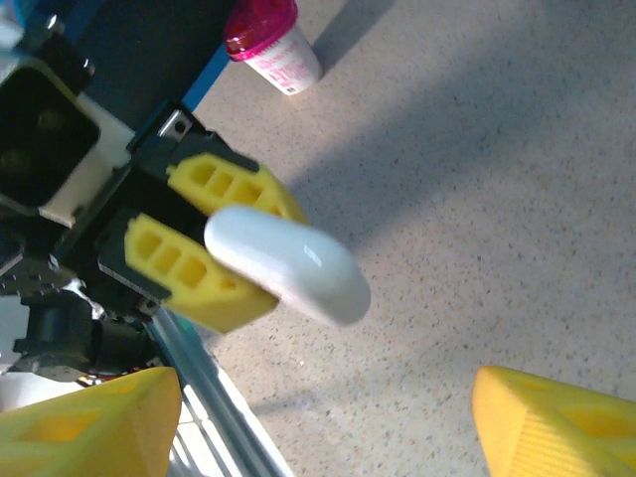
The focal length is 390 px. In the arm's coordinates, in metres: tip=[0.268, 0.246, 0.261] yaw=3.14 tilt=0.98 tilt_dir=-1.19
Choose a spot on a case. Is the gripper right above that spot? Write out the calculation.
Case: pixel (288, 263)
Spot straight below the gripper: (488, 405)
Gap right in the picture ≈ -0.013 m
Gap up in the picture ≈ 0.035 m
Picture right, in the arm's axes = (cos(yaw), sin(yaw)) = (cos(3.14), sin(3.14)) = (-1.000, 0.002)
Picture up, in the arm's axes = (-sin(yaw), cos(yaw)) = (-0.002, -1.000)
Move = gap right × picture right + gap up × picture up = -0.013 × (-1.000, 0.002) + 0.035 × (-0.002, -1.000) = (0.013, -0.035) m
New position = tip + move = (0.268, 0.246) + (0.013, -0.035) = (0.281, 0.211) m
Length of the move = √(0.013² + (-0.035)²) = 0.037 m
Lined up (within 0.02 m)? 0.037 ≥ 0.02, so no
